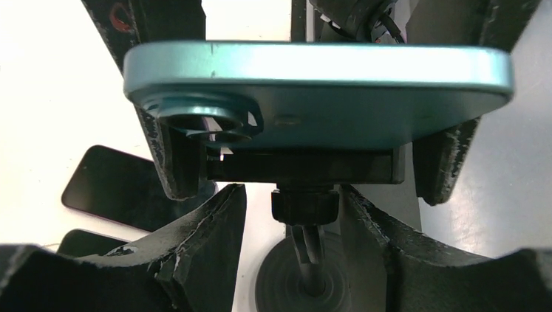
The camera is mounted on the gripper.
Of the surface at (369, 131) and the surface at (84, 183), the one with the larger depth is the surface at (84, 183).
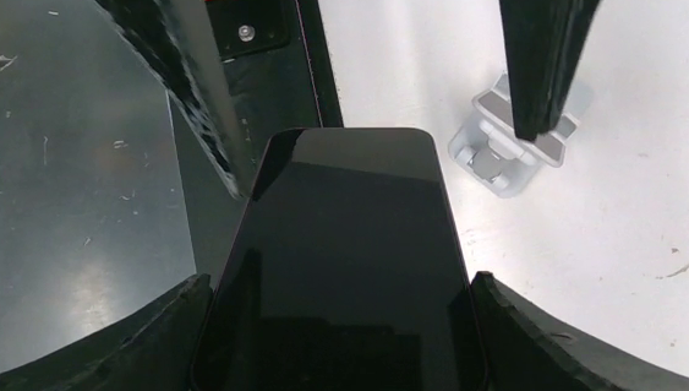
Of the surface at (540, 107) and the surface at (9, 296), the one with the larger depth is the surface at (9, 296).
